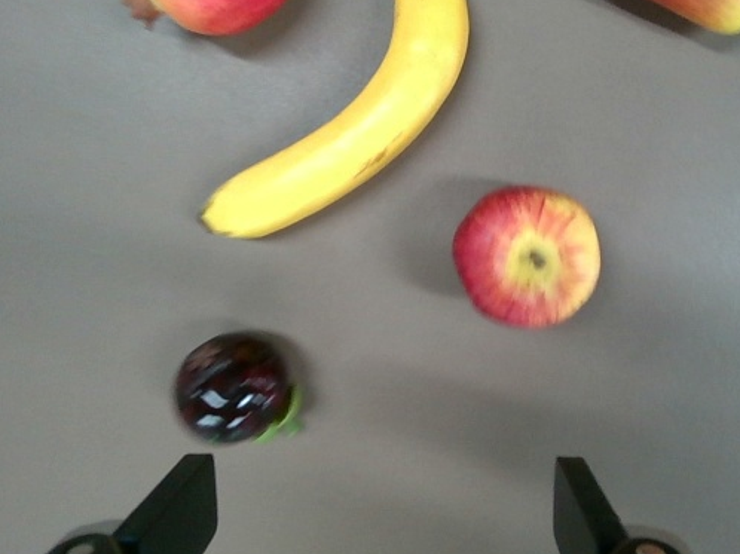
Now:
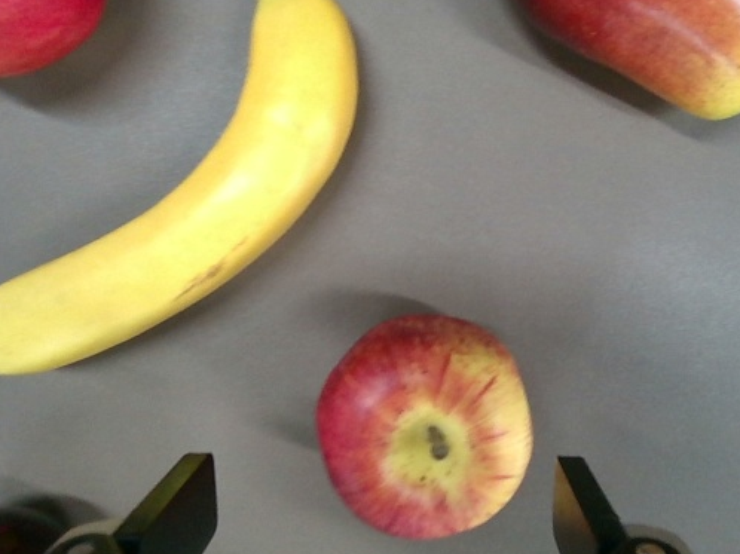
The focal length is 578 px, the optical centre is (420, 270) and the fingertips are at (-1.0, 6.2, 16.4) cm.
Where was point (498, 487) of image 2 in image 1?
[579, 288]
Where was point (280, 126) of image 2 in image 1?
[421, 55]
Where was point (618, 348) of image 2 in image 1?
[661, 215]
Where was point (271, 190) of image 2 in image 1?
[417, 99]
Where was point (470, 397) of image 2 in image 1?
[559, 226]
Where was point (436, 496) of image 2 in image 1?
[537, 294]
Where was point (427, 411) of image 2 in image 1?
[530, 236]
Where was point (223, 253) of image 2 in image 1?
[386, 143]
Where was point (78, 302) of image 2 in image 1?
[290, 181]
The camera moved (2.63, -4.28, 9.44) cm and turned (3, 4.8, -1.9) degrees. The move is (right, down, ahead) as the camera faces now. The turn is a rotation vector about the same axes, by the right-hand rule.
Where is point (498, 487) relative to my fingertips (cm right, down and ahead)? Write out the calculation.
In image 1: (579, 288)
Lens distortion: small
Corrected for the turn = (579, 288) rotated by (-3, -4.8, 1.9) degrees = (527, 322)
Disparity in y = 322 - 487 = -165 px
Pixels from centre = 322 - 270 = 52 px
Depth = (focal length * move down - pixels from centre * move ahead) / disparity = (578 * (-4.28) - 52 * 9.44) / (-165) = (-2473.84 - 490.88) / (-165) = -2964.72 / (-165) = 18.0 cm
Right of the camera = (x - centre x) * depth / focal length = (498 - 420) * 18.0 / 578 = 2.4 cm
Down from the camera = (y - centre y) * depth / focal length = (487 - 270) * 18.0 / 578 = 6.8 cm
Offset = (right, down, depth) - fingertips = (2.4, 6.8, 18.0) - (-1.0, 6.2, 16.4) = (3.4, 0.6, 1.6) cm
Is that point where the fingertips would close? maybe
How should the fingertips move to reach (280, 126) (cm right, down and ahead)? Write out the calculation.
In image 1: (421, 55)
Lens distortion: small
Corrected for the turn = (421, 55) rotated by (-3, -4.8, 1.9) degrees = (379, 88)
Disparity in x = 379 - 280 = 99 px
Pixels from centre = 379 - 420 = -41 px
Depth = (focal length * move right - pixels from centre * move ahead) / disparity = (578 * 2.63 - (-41) * 9.44) / 99 = (1520.14 - (-387.04)) / 99 = 1907.18 / 99 = 19.3 cm
Right of the camera = (x - centre x) * depth / focal length = (280 - 420) * 19.3 / 578 = -4.7 cm
Down from the camera = (y - centre y) * depth / focal length = (126 - 270) * 19.3 / 578 = -4.8 cm
Offset = (right, down, depth) - fingertips = (-4.7, -4.8, 19.3) - (-1.0, 6.2, 16.4) = (-3.7, -11.0, 2.9) cm
Is that point where the fingertips would close? no
